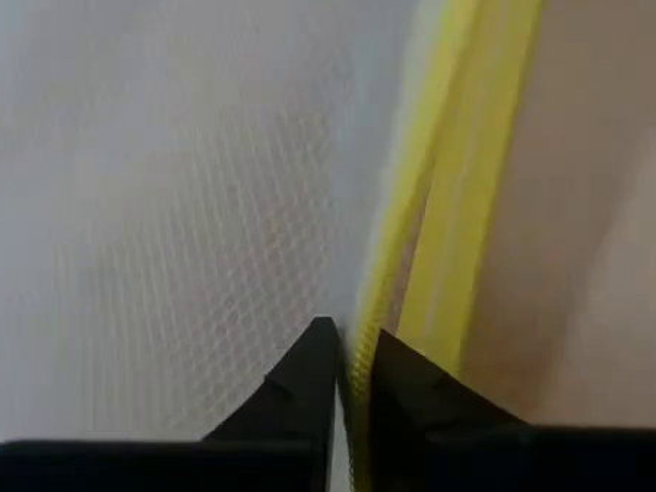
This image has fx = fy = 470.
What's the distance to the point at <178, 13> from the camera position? About 134 millimeters.
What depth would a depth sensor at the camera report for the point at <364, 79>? About 123 millimeters.
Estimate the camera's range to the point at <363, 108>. About 123 millimeters.
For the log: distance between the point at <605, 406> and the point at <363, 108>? About 91 millimeters.
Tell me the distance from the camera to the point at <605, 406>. About 112 millimeters.
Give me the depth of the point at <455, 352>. About 116 millimeters.
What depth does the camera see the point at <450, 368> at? About 115 millimeters.
